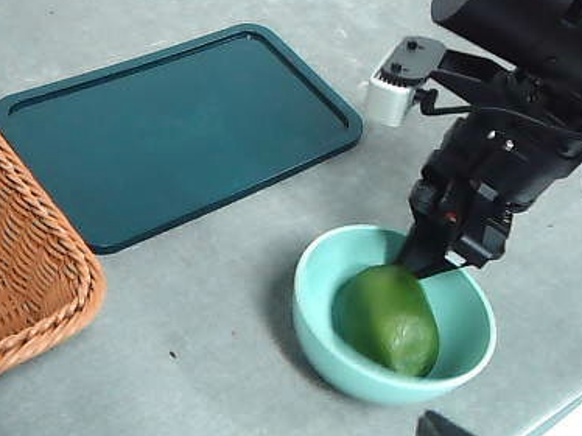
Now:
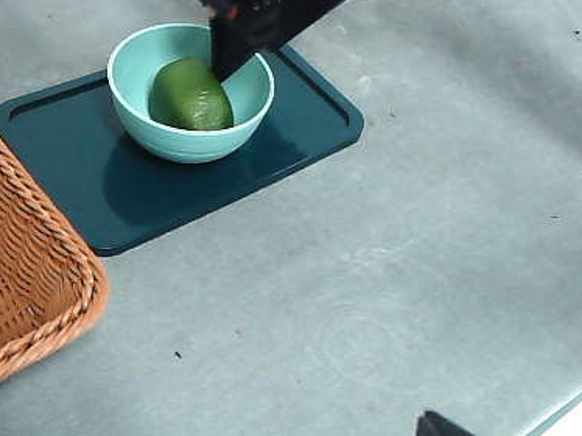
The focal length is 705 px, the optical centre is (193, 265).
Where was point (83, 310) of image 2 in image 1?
[79, 308]
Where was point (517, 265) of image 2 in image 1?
[512, 273]
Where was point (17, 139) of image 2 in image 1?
[17, 135]
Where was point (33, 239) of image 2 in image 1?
[30, 235]
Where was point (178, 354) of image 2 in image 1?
[173, 354]
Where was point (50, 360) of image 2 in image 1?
[45, 357]
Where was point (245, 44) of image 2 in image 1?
moved
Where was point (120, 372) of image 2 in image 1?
[114, 371]
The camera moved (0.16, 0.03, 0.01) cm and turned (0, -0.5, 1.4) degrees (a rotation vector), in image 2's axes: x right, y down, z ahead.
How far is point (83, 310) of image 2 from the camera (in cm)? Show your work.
In image 1: (79, 308)
Lens distortion: small
Corrected for the turn = (79, 308) rotated by (0, 0.5, -1.4) degrees = (86, 311)
Disparity in x = 86 - 83 = 3 px, too small to triangulate
Depth: about 37.3 cm
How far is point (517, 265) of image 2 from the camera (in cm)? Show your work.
In image 1: (512, 273)
Lens distortion: small
Corrected for the turn = (512, 273) rotated by (0, 0.5, -1.4) degrees = (520, 265)
Disparity in x = 520 - 517 = 3 px, too small to triangulate
Depth: about 50.6 cm
